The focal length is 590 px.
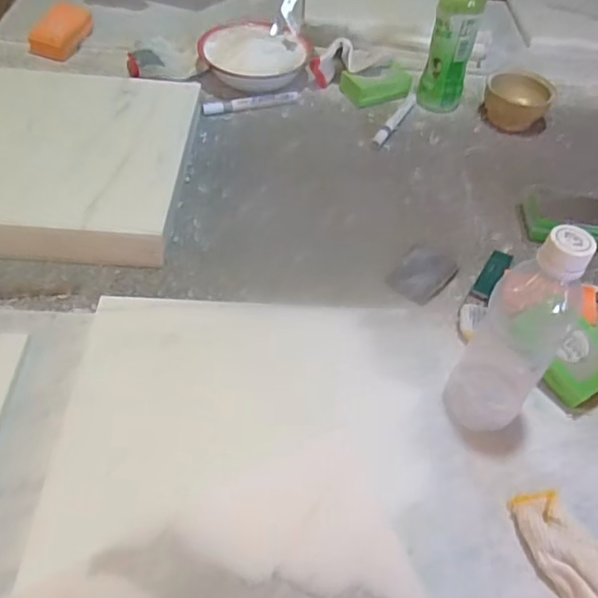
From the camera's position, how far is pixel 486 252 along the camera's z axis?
675 mm

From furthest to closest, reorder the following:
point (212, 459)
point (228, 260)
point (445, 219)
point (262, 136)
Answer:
point (262, 136), point (445, 219), point (228, 260), point (212, 459)

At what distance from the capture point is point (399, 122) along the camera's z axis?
83.6 centimetres

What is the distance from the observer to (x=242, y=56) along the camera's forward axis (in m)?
0.85

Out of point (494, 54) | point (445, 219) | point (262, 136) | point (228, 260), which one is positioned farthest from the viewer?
point (494, 54)

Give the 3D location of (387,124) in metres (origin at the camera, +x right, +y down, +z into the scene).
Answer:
(0.125, -0.246, 0.829)

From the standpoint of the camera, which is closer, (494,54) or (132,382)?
(132,382)

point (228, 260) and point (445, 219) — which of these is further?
point (445, 219)

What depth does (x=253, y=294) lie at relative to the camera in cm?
60.8

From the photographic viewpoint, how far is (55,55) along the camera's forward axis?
0.89m

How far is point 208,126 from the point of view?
0.81 metres

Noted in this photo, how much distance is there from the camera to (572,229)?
38.7cm

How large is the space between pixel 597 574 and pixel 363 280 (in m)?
0.33

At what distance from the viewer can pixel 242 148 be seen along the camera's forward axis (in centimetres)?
77.4

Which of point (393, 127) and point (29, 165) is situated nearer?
point (29, 165)

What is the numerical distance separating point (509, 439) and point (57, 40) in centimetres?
84.1

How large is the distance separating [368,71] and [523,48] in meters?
0.33

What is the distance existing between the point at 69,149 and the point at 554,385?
0.57m

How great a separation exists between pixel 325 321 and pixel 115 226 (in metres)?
0.23

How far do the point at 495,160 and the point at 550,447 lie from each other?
441mm

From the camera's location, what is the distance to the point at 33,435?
470 mm

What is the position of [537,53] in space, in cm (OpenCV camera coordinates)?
(40.4, -41.6, 99.7)

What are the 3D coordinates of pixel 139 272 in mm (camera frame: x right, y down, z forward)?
(-167, -28, 618)
